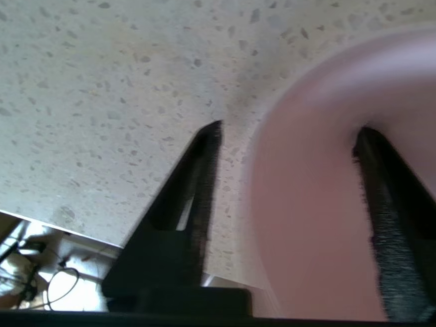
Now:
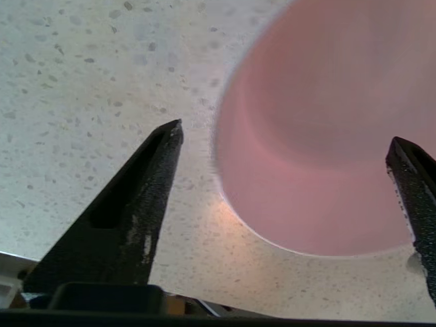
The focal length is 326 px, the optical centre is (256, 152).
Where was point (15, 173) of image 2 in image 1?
[63, 150]
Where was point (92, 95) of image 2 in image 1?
[116, 50]
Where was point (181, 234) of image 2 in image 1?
[243, 218]
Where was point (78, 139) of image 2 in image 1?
[112, 106]
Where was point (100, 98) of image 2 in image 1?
[125, 54]
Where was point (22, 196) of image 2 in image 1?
[75, 175]
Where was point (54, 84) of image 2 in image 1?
[75, 42]
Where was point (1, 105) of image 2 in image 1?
[32, 73]
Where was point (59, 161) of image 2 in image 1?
[99, 133]
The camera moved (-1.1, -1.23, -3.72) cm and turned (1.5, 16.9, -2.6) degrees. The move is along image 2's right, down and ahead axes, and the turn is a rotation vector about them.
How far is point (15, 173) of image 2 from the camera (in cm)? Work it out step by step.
In image 1: (63, 150)
Lens distortion: small
Corrected for the turn = (63, 150) rotated by (-1.5, -16.9, 2.6) degrees = (-100, 145)
Shift in x = -100 - 15 = -115 px
Pixels from centre = -100 - 256 = -356 px
Depth = (focal length × move right - pixels from centre × move ahead) / shift = (326 × (-1.1) - (-356) × (-3.72)) / (-115) = (-358.6 - 1324.32) / (-115) = -1682.92 / (-115) = 14.6 cm
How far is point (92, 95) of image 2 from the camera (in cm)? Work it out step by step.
In image 1: (116, 50)
Lens distortion: small
Corrected for the turn = (116, 50) rotated by (-1.5, -16.9, 2.6) degrees = (-11, 30)
Shift in x = -11 - 92 = -103 px
Pixels from centre = -11 - 256 = -267 px
Depth = (focal length × move right - pixels from centre × move ahead) / shift = (326 × (-1.1) - (-267) × (-3.72)) / (-103) = (-358.6 - 993.24) / (-103) = -1351.84 / (-103) = 13.1 cm
